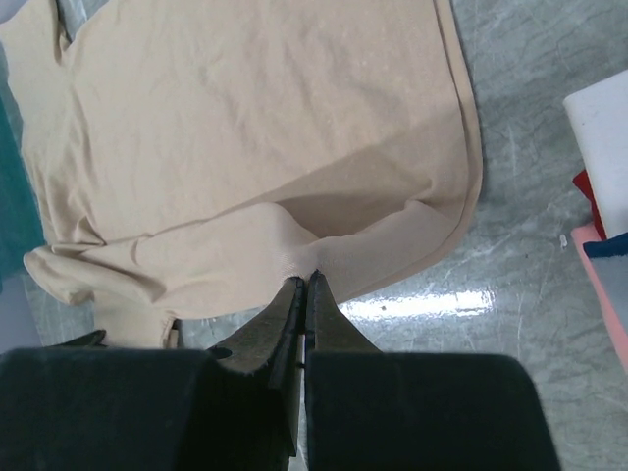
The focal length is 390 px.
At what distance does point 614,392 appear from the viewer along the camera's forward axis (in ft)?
0.730

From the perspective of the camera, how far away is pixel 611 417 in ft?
0.740

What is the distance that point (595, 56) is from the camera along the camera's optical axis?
198 mm

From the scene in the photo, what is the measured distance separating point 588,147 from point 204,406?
207 millimetres

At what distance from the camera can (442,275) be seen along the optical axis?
26.6 centimetres

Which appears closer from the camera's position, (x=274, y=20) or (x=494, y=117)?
(x=494, y=117)

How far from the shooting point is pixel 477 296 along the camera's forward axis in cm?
25.5

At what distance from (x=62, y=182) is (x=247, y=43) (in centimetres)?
36.4

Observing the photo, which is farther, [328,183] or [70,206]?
[70,206]

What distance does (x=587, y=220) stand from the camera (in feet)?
0.702

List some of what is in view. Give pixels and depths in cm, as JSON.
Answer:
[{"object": "tan t-shirt", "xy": [265, 128], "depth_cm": 32.4}]

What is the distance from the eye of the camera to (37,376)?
1.27 inches

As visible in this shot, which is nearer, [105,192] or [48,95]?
[105,192]

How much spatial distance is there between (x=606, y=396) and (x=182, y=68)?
1.373ft

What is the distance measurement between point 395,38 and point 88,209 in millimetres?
456

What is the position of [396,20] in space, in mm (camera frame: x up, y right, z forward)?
(139, 49, 249)

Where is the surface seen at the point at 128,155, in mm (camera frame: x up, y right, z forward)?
(90, -223, 441)

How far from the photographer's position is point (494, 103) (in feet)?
0.748
